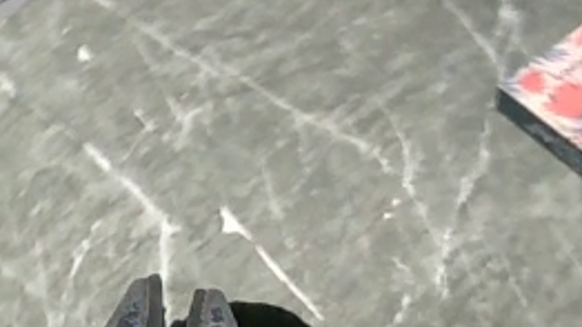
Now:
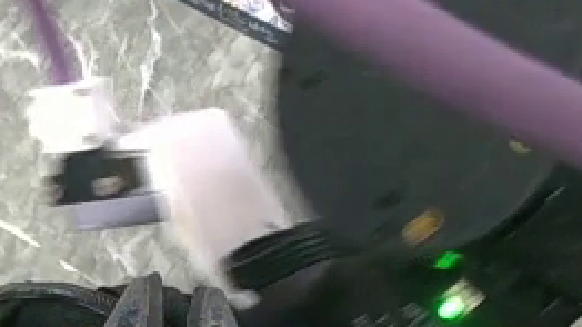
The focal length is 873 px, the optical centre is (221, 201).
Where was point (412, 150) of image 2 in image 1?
moved
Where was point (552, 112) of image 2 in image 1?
moved
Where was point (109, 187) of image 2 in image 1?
moved
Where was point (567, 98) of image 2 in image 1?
moved
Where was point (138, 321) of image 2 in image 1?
on the gripper
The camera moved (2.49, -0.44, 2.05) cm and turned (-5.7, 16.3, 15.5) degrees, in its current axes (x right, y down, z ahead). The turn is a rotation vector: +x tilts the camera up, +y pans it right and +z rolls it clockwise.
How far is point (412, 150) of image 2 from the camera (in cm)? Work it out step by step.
Same point in image 1: it moved, so can't triangulate
Depth ≈ 13.7 cm
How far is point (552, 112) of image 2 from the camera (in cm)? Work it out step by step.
Same point in image 1: it moved, so can't triangulate
Depth ≈ 8.2 cm
